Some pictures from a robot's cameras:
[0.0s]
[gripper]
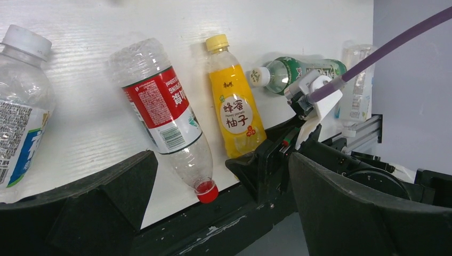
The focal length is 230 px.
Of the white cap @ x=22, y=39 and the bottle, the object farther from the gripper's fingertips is the white cap.
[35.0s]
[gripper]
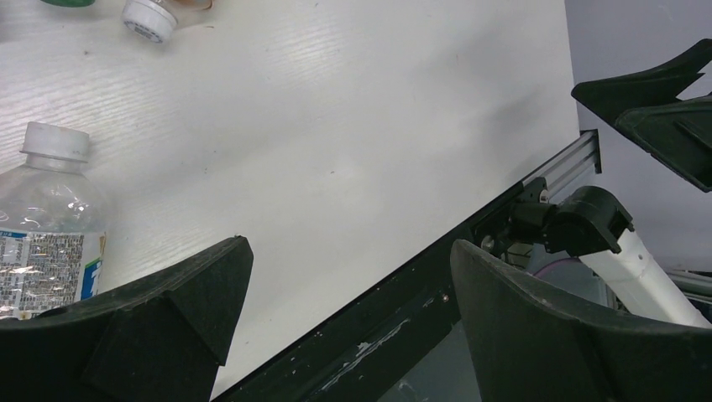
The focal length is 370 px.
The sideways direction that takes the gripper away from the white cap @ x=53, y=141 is right.
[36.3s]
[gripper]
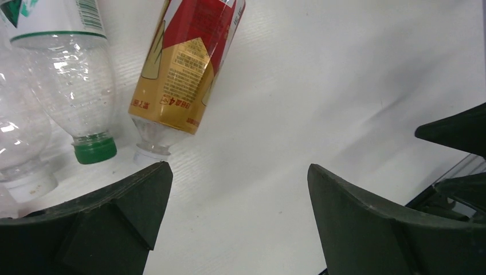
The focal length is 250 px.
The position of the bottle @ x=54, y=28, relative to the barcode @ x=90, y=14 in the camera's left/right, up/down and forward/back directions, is 0.014 metres left, 0.018 metres down and 0.017 metres back.
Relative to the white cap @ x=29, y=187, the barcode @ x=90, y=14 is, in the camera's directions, 0.052 metres right, 0.133 metres up and 0.006 metres back.
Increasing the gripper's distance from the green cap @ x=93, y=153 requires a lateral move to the right.
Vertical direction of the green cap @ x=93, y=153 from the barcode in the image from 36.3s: down
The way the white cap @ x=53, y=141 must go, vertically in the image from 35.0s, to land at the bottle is down.
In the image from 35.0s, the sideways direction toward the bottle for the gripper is left.
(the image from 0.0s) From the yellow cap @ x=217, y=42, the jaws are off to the right as seen in the photo.
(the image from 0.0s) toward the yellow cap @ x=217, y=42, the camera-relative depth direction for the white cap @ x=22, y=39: farther
